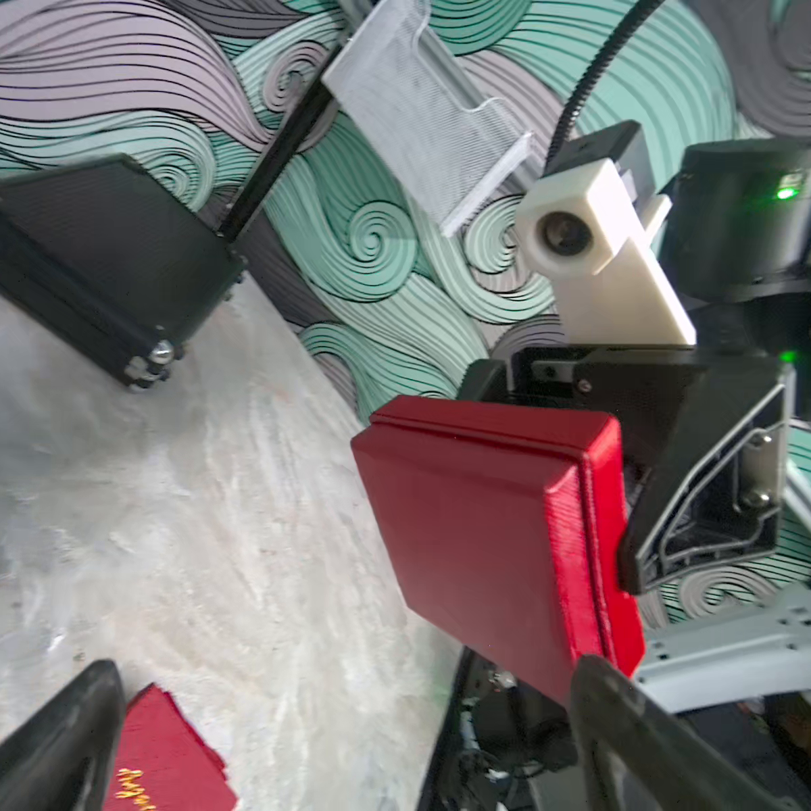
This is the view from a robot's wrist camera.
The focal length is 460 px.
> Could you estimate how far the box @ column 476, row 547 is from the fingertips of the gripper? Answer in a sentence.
The gap between the jaw tips and the box is about 2.7 inches.
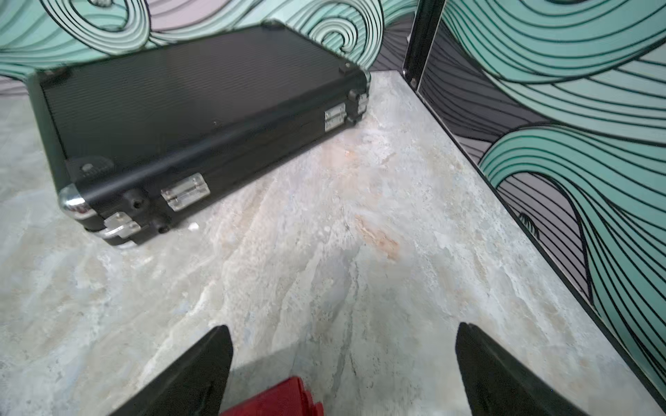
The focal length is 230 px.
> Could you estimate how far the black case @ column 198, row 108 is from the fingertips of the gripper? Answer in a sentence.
The gap between the jaw tips and the black case @ column 198, row 108 is about 9.0 inches.
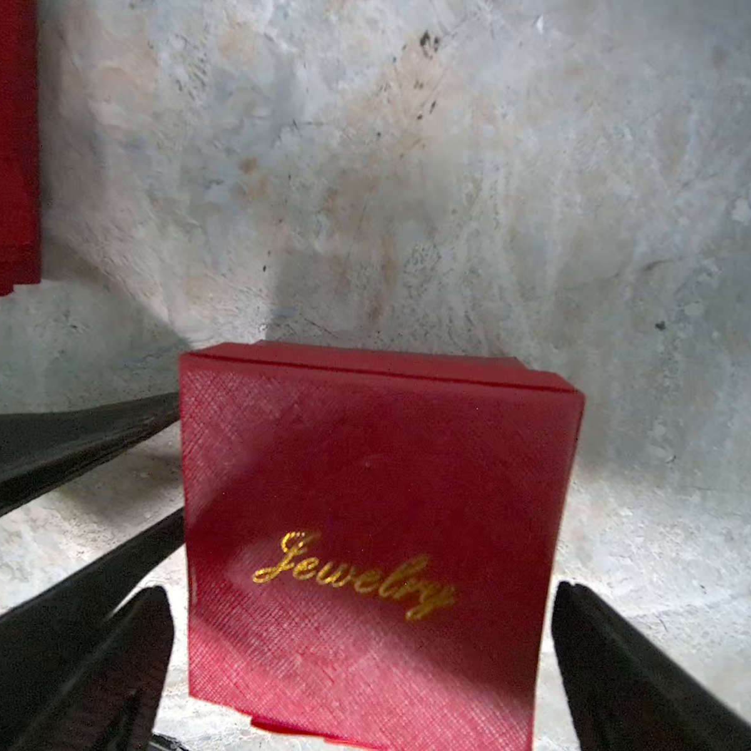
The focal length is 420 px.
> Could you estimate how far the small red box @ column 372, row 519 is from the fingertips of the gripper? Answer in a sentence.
The gap between the jaw tips and the small red box @ column 372, row 519 is about 0.9 inches.
